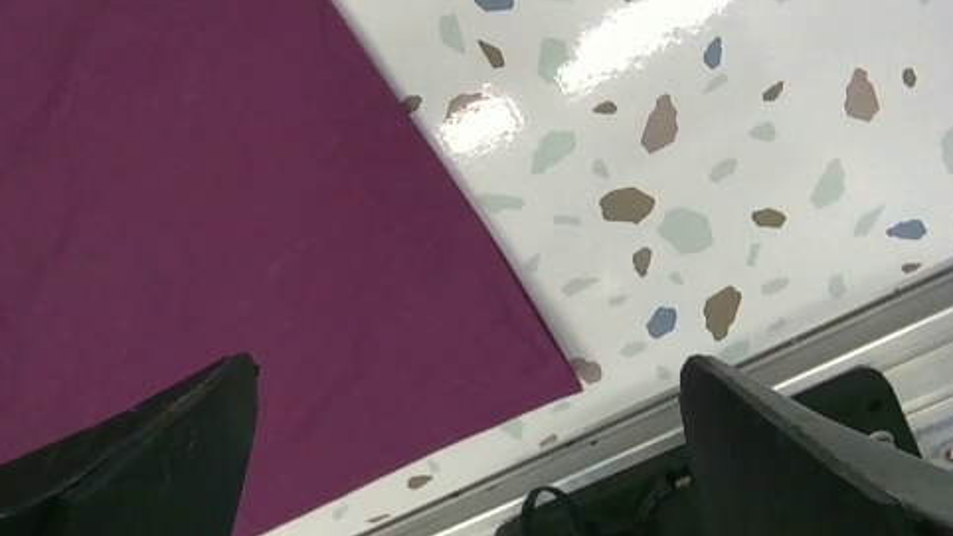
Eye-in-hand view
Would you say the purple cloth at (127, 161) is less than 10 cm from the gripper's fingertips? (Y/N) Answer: N
